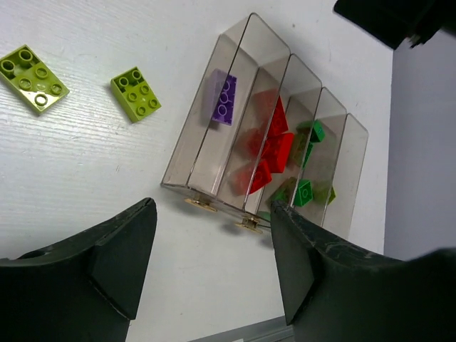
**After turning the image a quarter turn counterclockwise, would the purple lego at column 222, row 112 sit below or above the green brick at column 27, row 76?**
Above.

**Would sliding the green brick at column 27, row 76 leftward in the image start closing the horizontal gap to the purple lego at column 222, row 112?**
No.

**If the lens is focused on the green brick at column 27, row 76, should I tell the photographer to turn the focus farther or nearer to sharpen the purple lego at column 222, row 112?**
Farther.

